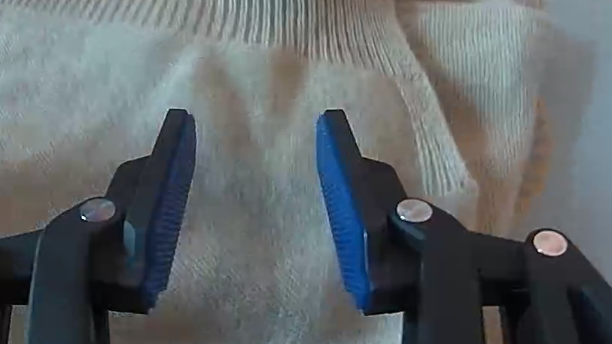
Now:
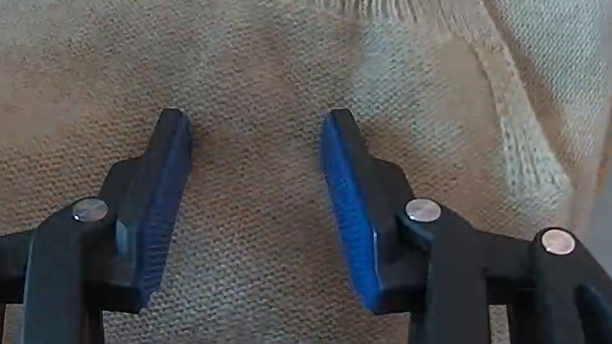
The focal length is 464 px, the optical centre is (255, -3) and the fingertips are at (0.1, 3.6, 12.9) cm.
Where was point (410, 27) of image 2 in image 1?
[338, 65]
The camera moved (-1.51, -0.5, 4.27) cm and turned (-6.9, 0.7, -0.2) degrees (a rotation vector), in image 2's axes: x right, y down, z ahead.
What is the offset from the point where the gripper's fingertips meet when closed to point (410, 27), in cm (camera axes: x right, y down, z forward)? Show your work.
Same point in image 1: (338, 65)
Lens distortion: small
Without the rotation = (338, 65) rotated by (6.9, -0.7, 0.2) degrees = (331, 9)
Parallax in x = 331 - 410 = -79 px
Pixels from centre = 331 - 255 = 76 px
Depth = (focal length * move right - pixels from centre * move ahead) / parallax = (464 * (-1.51) - 76 * 4.27) / (-79) = (-700.64 - 324.52) / (-79) = -1025.16 / (-79) = 13.0 cm
Right of the camera ≈ 4.5 cm
Down from the camera ≈ 0.9 cm
Offset = (right, down, depth) - fingertips = (4.5, 0.9, 13.0) - (0.1, 3.6, 12.9) = (4.4, -2.7, 0.1) cm
If I closed now, would that point be between the fingertips? no
